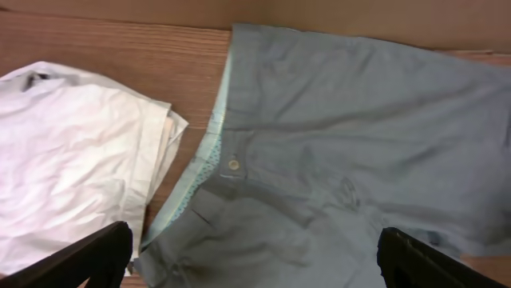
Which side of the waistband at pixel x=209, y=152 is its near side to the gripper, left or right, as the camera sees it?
Right
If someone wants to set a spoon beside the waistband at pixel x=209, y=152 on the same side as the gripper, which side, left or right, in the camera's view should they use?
Right
